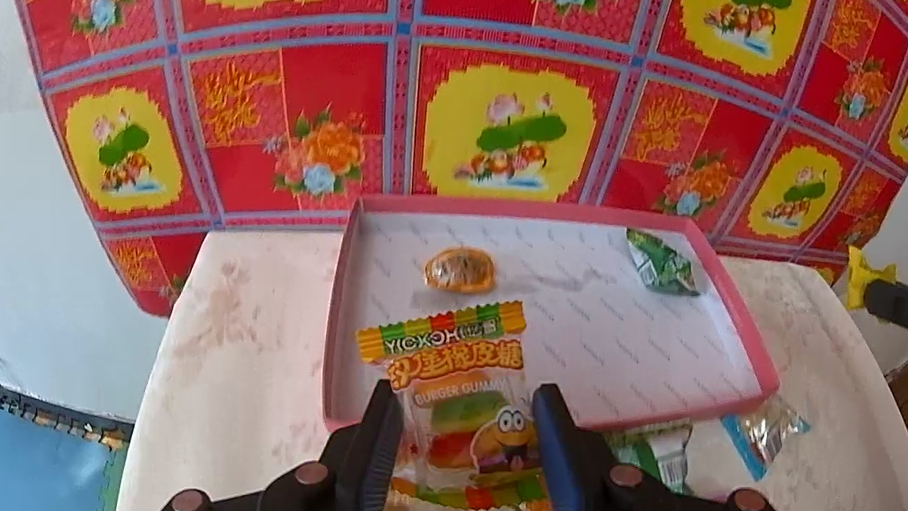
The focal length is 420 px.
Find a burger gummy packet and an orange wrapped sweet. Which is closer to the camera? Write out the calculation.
Burger gummy packet: at (464, 400), depth: about 11.2 cm
Orange wrapped sweet: at (458, 271), depth: about 27.0 cm
Depths: 11.2 < 27.0
Closer to the camera: burger gummy packet
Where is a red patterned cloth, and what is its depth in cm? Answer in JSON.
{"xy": [481, 18], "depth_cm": 20.9}
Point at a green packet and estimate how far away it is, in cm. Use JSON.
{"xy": [662, 262], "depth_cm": 28.9}
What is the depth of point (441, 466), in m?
0.108
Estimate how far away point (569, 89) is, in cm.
24.6
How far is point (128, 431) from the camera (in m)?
0.628
